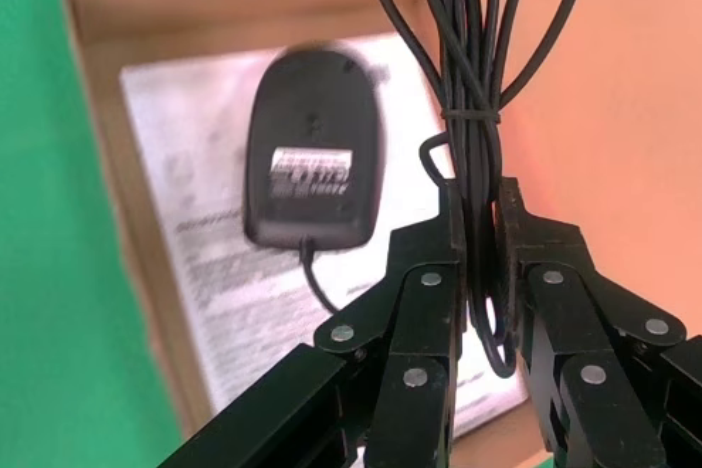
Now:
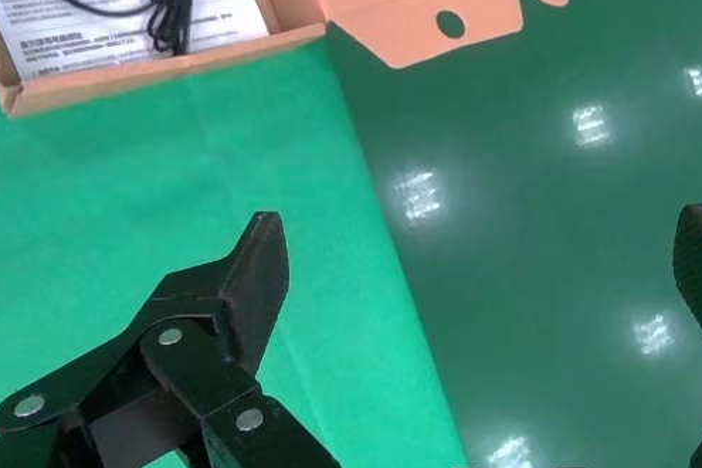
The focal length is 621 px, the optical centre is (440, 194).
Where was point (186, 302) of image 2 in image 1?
on the gripper
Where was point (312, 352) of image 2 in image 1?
out of view
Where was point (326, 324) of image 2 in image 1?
out of view
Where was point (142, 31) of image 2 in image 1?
hidden
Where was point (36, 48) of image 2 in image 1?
out of view
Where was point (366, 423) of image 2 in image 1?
out of view
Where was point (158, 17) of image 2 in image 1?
hidden
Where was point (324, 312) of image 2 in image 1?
out of view
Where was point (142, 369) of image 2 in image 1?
on the gripper
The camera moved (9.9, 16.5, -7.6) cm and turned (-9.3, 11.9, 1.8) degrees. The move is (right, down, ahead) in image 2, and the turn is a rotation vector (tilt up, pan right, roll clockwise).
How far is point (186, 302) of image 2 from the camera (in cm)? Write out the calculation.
In image 1: it moves with the camera, so can't triangulate
Depth ≈ 11.0 cm
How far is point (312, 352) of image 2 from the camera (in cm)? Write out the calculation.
In image 1: out of view, so can't triangulate
Depth ≈ 43.2 cm
